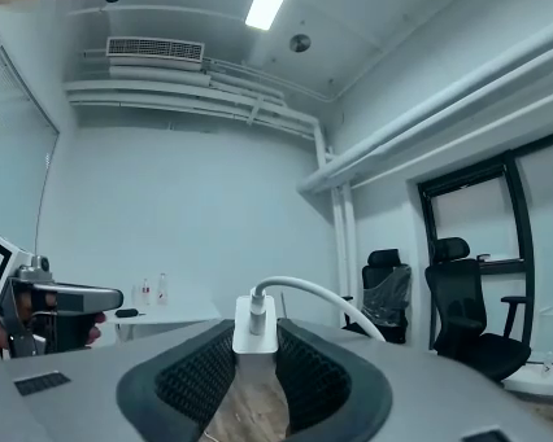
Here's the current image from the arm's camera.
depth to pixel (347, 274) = 2.2 m
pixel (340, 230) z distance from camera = 2.3 m
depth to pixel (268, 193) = 2.4 m
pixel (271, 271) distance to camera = 2.2 m
